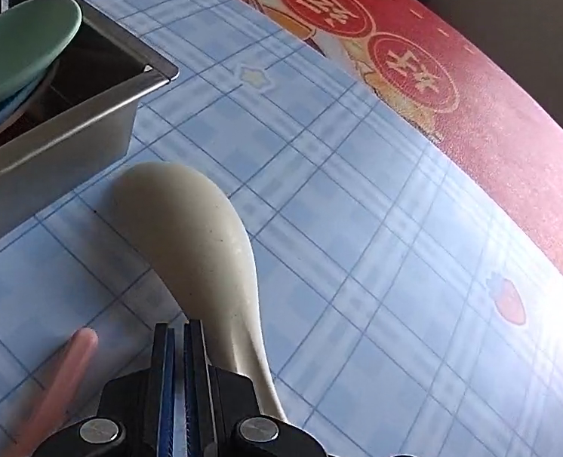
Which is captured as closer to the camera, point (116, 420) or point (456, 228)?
point (116, 420)

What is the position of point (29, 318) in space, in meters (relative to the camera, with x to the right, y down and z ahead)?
(-0.069, 0.026, 0.114)

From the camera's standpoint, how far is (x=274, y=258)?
16.1cm

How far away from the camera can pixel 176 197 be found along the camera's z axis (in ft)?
0.446

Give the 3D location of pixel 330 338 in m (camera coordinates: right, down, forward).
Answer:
(0.017, 0.036, 0.153)

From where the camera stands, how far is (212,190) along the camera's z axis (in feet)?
0.467

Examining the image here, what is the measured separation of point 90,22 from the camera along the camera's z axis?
0.131m

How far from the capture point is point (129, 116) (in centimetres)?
13.5

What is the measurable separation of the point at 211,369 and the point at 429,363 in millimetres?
100

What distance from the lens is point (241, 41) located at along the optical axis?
0.226 meters

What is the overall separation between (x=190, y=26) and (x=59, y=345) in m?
0.172

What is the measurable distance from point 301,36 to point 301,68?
34 millimetres

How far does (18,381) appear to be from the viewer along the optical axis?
0.104m

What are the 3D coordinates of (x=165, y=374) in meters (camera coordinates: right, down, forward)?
(-0.024, 0.032, 0.095)

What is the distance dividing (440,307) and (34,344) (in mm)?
151

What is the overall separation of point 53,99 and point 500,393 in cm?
21.1

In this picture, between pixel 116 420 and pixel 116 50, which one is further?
pixel 116 50

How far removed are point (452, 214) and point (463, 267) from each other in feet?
0.096

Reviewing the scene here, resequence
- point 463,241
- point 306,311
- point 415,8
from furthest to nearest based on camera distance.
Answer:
point 415,8
point 463,241
point 306,311

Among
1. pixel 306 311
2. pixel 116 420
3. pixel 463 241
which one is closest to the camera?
pixel 116 420

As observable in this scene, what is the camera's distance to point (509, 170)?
276 mm

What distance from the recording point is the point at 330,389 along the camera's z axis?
0.143 m

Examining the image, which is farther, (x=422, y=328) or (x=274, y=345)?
(x=422, y=328)
